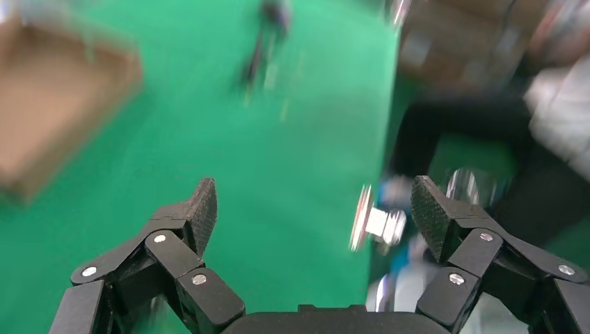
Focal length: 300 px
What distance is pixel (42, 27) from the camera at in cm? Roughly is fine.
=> Roughly 47cm
